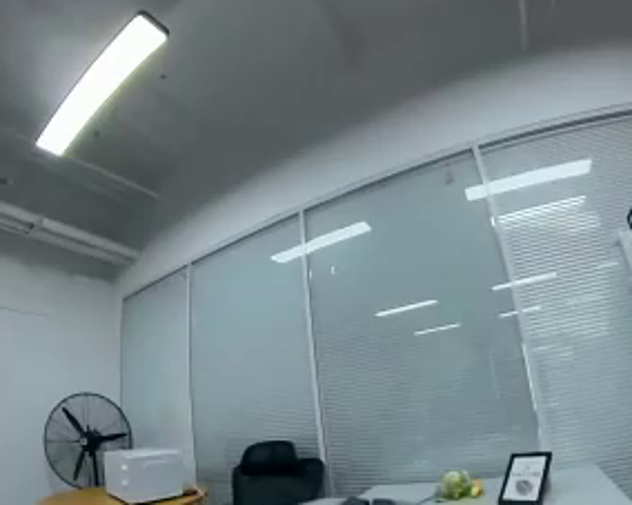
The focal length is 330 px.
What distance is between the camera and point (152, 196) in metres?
3.360

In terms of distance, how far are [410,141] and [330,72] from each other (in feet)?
3.439

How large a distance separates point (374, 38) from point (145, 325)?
9.594ft

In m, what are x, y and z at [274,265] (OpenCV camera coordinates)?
(-0.261, 0.081, 2.162)

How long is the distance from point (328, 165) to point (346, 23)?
115.5cm

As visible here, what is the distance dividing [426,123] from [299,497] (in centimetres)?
218.5

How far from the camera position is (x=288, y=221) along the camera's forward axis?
223.4 centimetres

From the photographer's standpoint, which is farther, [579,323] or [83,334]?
[83,334]

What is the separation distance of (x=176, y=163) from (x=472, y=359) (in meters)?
3.145

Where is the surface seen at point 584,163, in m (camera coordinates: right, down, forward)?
(1.291, -0.513, 1.381)

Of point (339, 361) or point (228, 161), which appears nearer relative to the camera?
point (339, 361)

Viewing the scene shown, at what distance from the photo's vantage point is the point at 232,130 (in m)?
2.979

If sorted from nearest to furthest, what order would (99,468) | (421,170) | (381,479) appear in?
1. (381,479)
2. (421,170)
3. (99,468)

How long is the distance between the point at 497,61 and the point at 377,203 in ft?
3.942

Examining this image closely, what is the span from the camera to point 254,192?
2507 mm

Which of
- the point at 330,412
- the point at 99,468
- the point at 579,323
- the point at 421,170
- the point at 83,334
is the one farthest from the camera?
the point at 83,334

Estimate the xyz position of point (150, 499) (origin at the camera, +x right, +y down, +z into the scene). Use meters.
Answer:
(-0.902, 1.188, 1.363)

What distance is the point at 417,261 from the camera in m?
1.661

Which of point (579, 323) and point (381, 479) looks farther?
point (381, 479)

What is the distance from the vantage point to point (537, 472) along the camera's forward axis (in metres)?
0.770

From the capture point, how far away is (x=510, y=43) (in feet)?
6.059

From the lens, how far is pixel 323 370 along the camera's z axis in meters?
1.721

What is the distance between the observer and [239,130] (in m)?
2.921
